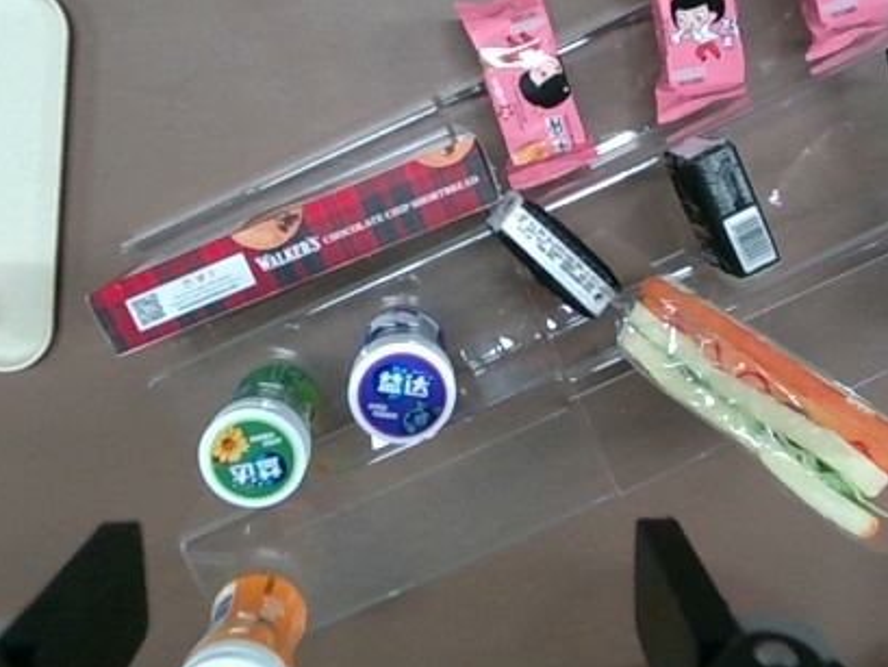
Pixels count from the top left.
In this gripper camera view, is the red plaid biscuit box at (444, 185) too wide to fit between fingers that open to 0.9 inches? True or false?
true
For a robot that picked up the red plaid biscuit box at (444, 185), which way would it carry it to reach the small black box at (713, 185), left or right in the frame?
right
